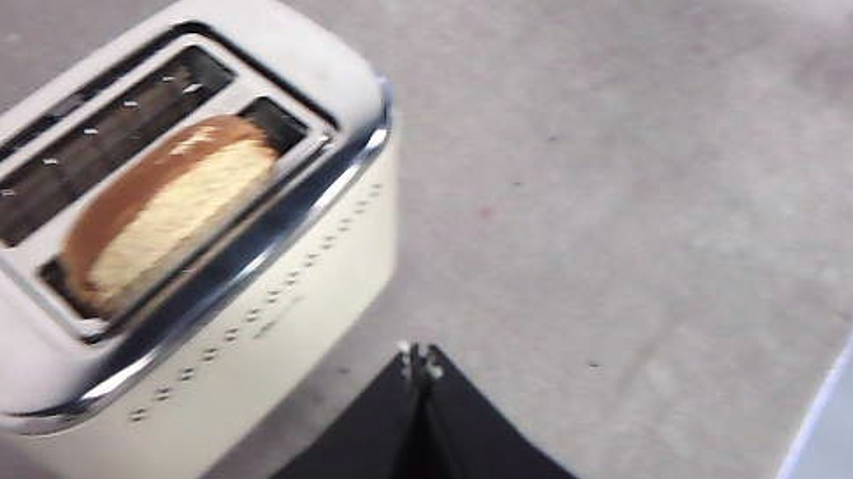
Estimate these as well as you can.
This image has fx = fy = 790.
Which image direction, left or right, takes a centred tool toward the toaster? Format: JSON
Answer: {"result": "left"}
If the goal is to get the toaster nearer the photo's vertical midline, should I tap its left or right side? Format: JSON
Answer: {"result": "left"}
